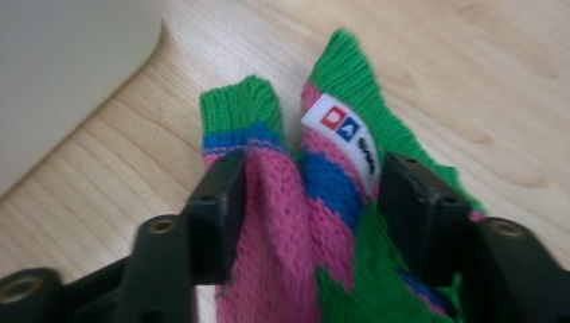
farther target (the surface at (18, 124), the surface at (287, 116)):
surface at (287, 116)
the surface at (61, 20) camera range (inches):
3.3
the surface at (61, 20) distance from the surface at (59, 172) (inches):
2.7
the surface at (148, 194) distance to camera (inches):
5.0
